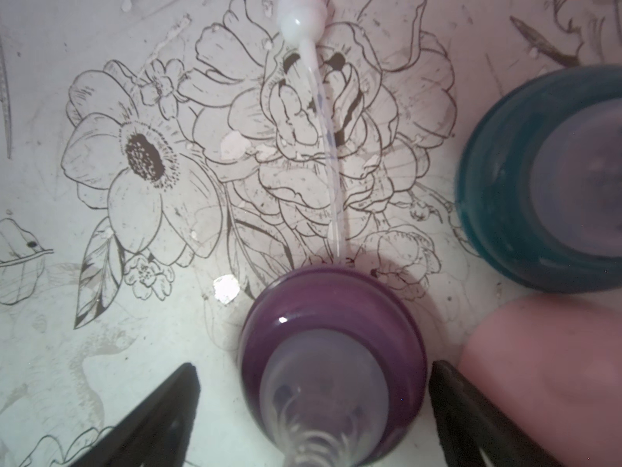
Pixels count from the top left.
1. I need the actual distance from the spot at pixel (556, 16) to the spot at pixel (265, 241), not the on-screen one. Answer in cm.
13.5
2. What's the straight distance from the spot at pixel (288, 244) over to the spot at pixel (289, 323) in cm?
3.5
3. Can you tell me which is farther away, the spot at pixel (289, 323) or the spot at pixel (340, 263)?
spot at pixel (340, 263)
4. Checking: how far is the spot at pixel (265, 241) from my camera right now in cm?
11.2
